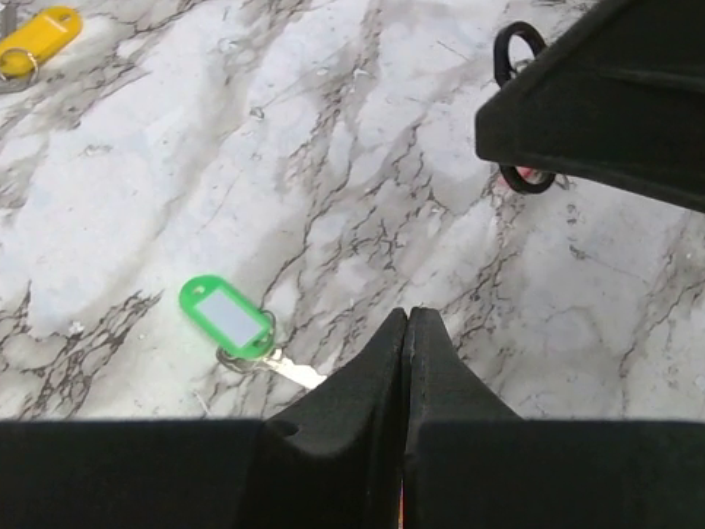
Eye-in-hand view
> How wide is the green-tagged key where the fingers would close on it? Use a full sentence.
Edge to edge, the green-tagged key spans 0.9 inches.
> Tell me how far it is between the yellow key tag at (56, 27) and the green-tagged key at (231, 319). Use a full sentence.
The direct distance between the yellow key tag at (56, 27) and the green-tagged key at (231, 319) works out to 7.4 inches.
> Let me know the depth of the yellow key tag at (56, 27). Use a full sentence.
The camera's distance to the yellow key tag at (56, 27) comes out to 11.6 inches.
